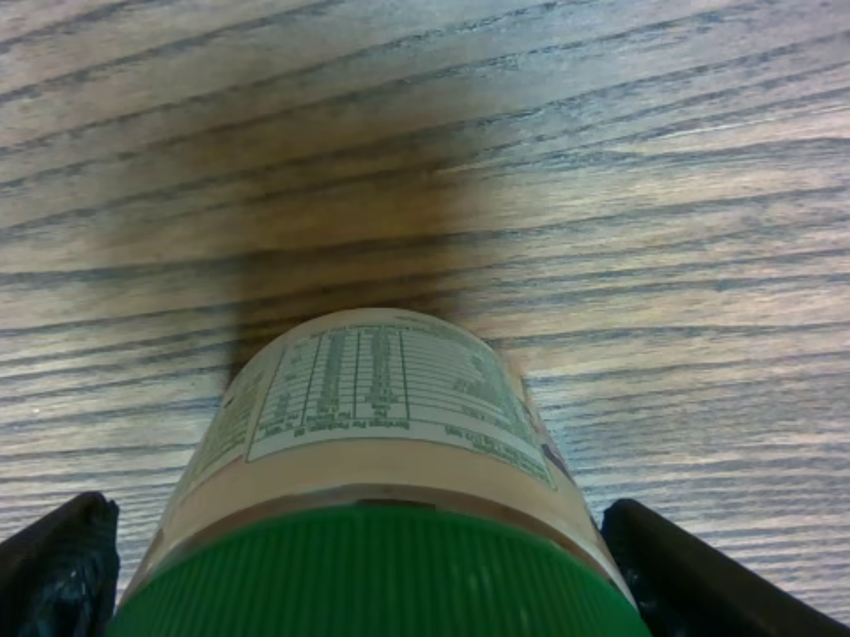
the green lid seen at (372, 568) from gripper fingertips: 40 millimeters.
